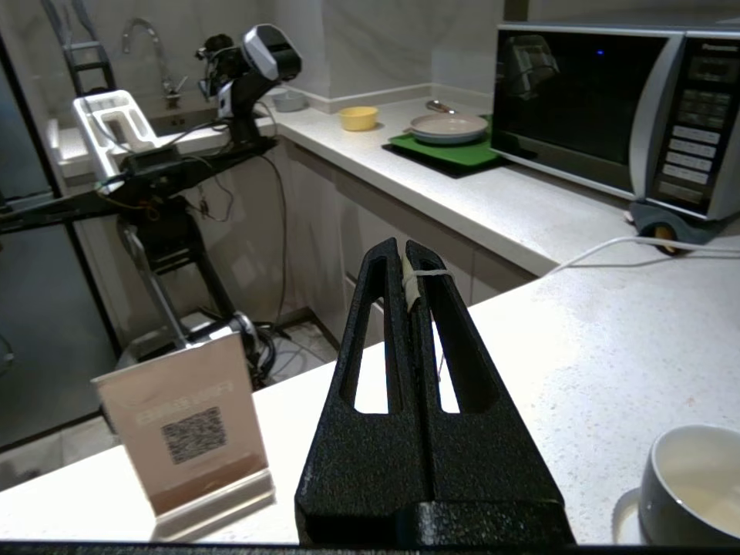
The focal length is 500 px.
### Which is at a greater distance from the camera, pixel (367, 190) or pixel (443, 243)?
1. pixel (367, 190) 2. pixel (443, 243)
1

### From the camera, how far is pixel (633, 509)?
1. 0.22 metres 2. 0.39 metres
2

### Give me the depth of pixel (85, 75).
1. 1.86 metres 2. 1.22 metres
2

